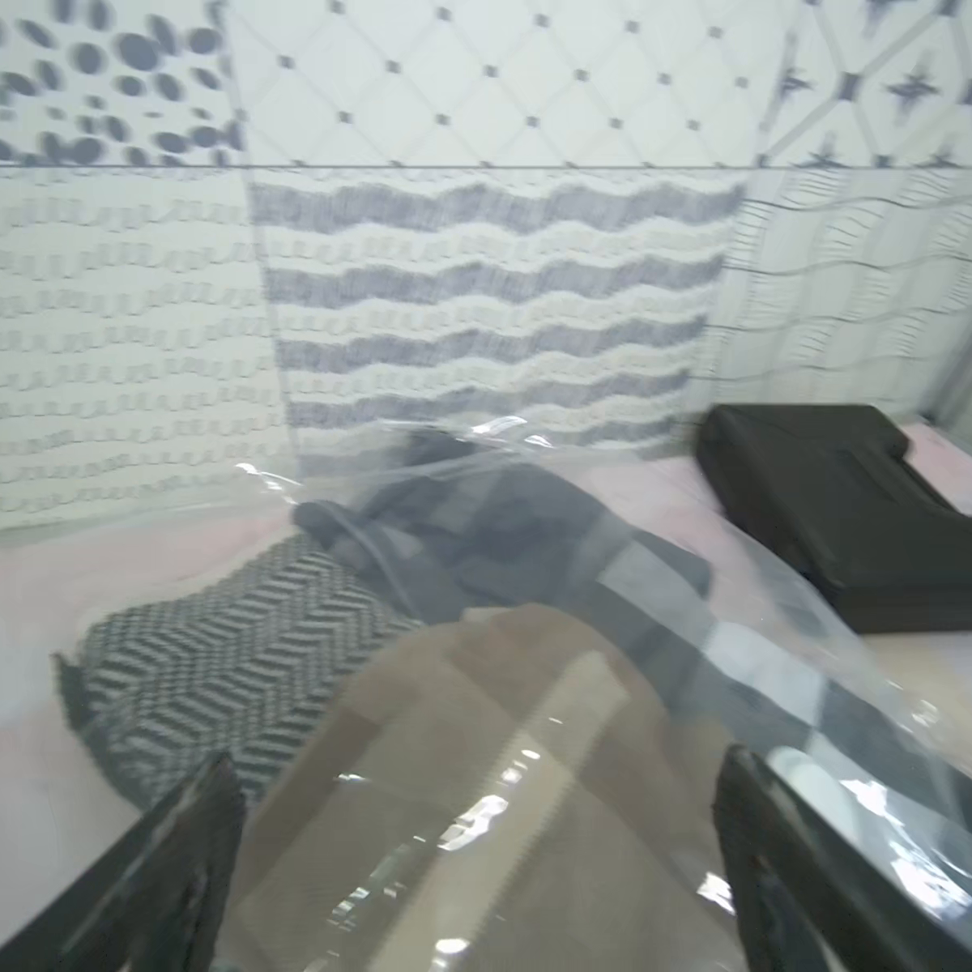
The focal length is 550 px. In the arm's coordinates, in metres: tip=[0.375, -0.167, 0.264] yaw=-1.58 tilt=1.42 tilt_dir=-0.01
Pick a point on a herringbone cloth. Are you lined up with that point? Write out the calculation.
Herringbone cloth: at (232, 665)
Spot straight below the gripper: below the image
Error right in the image ≈ -0.146 m
Error up in the image ≈ 0.163 m
Image right, in the arm's axes = (cos(yaw), sin(yaw)) = (cos(-1.58), sin(-1.58)) = (-0.009, -1.000)
Image up, in the arm's axes = (-sin(yaw), cos(yaw)) = (1.000, -0.009)
Move = error right × image right + error up × image up = -0.146 × (-0.009, -1.000) + 0.163 × (1.000, -0.009) = (0.164, 0.145) m
Target = tip + move = (0.375, -0.167) + (0.164, 0.145) = (0.539, -0.022) m
Distance to move = √(0.164² + 0.145²) = 0.219 m
Lined up (within 0.02 m)? 0.219 ≥ 0.02, so no
